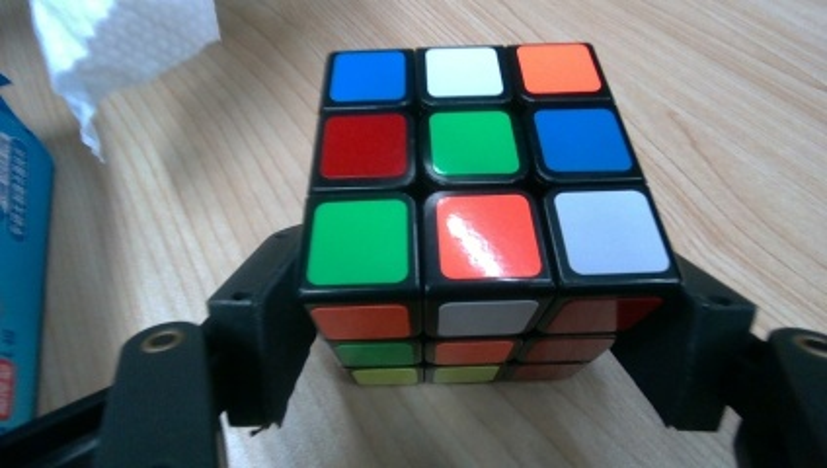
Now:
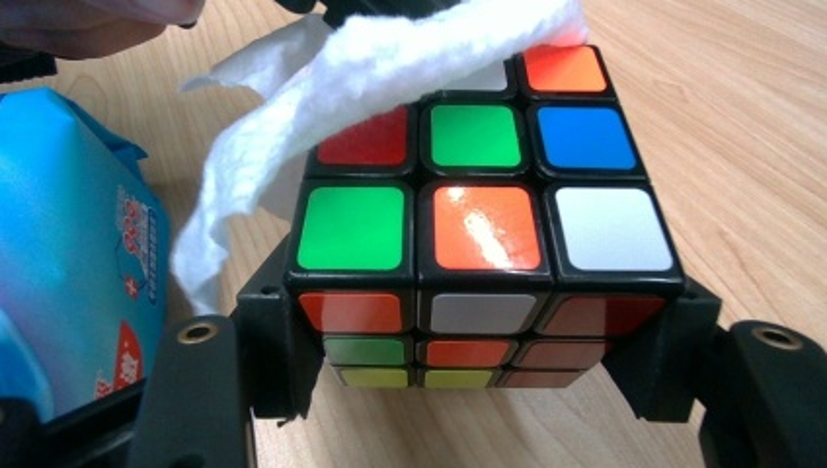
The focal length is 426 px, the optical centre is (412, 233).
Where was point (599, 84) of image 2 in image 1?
moved
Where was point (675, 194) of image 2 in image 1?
[622, 78]
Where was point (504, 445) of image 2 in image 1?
hidden
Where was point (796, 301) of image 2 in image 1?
[750, 174]
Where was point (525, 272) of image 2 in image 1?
moved
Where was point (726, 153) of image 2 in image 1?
[677, 32]
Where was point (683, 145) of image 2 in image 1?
[630, 29]
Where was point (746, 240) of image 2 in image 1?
[697, 119]
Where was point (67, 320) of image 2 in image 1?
out of view
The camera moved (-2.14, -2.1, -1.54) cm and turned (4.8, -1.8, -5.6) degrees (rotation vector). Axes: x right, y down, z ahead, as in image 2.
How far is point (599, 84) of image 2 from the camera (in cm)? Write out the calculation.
Same point in image 1: it moved, so can't triangulate
Depth ≈ 8.2 cm
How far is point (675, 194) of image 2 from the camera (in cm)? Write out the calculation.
Same point in image 1: (622, 78)
Lens distortion: small
Without the rotation = (622, 78) rotated by (-4.8, 1.8, 5.6) degrees = (646, 137)
Shift in y = 137 − 194 = -57 px
Pixels from centre = 137 − 233 = -96 px
Depth = (focal length × move down − pixels from centre × move ahead) / shift = (426 × (-2.1) − (-96) × (-1.54)) / (-57) = (-894.6 − 147.84) / (-57) = -1042.44 / (-57) = 18.3 cm
